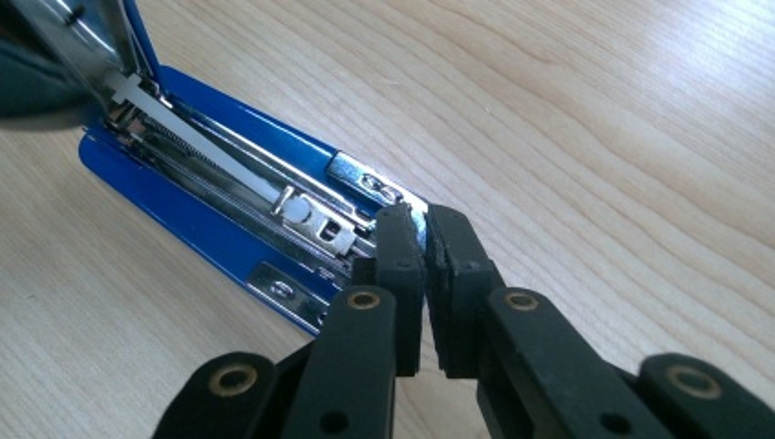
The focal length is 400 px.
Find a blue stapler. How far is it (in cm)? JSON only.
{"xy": [265, 196], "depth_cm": 11.1}
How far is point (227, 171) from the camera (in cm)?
11.3
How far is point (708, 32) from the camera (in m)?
0.16
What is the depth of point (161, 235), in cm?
14.2
